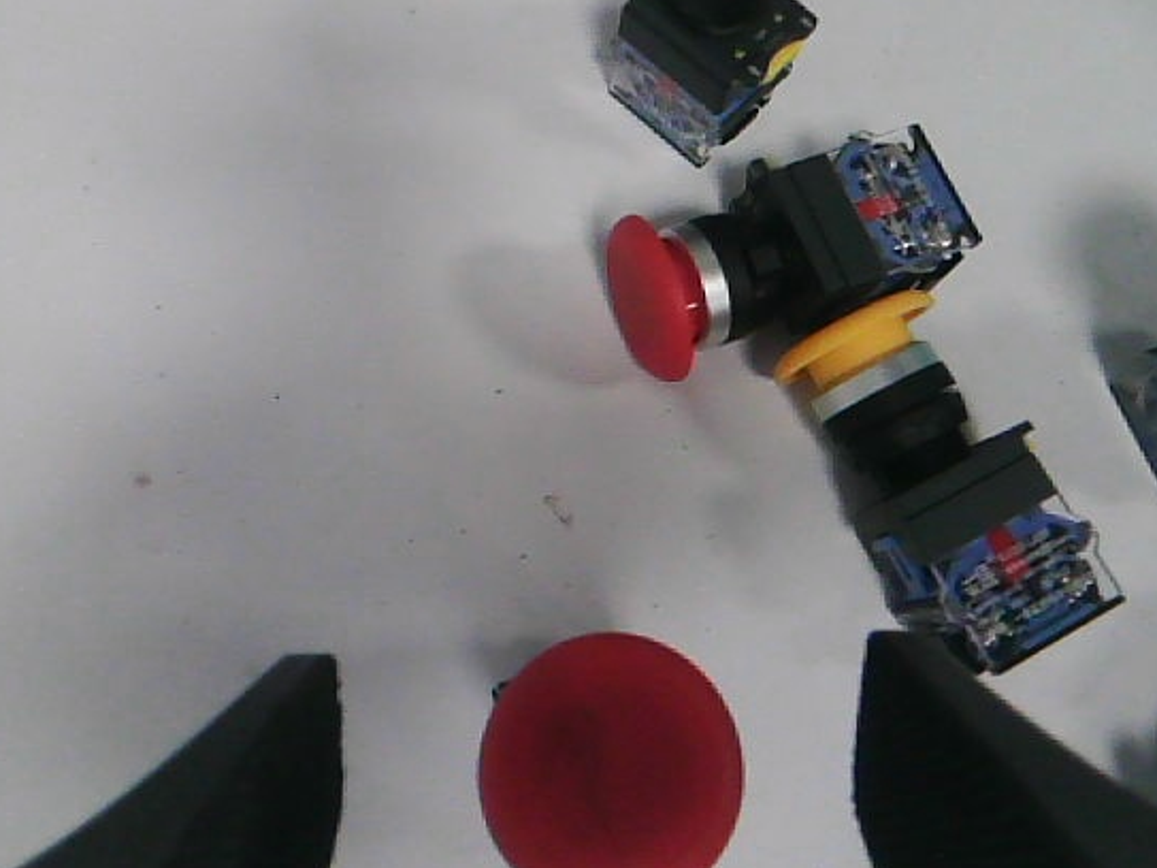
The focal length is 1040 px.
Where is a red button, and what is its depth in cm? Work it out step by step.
Pixel: (612, 758)
Opposite edges: (480, 774), (742, 774)
Apparent span = 742 - 480 = 262 px
Physical span ~ 3.6 cm
Distance from the camera = focal length * physical span / apparent span = 1040 * 3.6 / 262 = 14.3 cm
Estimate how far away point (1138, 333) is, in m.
0.25
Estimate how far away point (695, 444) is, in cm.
22.8
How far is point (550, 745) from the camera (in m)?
0.14
